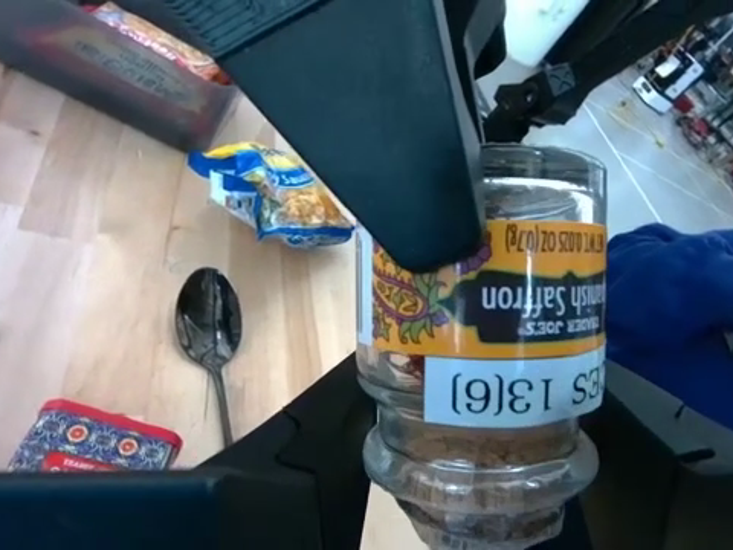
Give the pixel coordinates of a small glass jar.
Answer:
(483, 306)

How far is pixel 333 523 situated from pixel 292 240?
329 millimetres

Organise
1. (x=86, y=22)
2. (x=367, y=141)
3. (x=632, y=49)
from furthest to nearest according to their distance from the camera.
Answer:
(x=632, y=49)
(x=86, y=22)
(x=367, y=141)

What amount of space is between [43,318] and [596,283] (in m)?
0.332

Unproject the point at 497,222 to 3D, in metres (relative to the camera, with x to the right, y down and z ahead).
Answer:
(0.019, -0.007, 0.069)

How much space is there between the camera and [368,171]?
6.1cm

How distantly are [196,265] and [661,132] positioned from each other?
18.092 ft

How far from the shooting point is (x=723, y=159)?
4.158 meters

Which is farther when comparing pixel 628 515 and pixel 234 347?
pixel 234 347

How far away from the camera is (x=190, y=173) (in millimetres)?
444

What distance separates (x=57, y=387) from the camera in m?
0.295

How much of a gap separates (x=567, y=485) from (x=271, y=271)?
368 millimetres

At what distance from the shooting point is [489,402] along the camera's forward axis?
71mm

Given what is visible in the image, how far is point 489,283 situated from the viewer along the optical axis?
0.069 metres

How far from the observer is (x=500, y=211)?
69mm

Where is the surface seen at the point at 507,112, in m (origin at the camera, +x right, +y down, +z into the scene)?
(0.205, -0.236, 0.701)

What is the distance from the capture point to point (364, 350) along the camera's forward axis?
3.21 inches

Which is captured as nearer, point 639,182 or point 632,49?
point 632,49
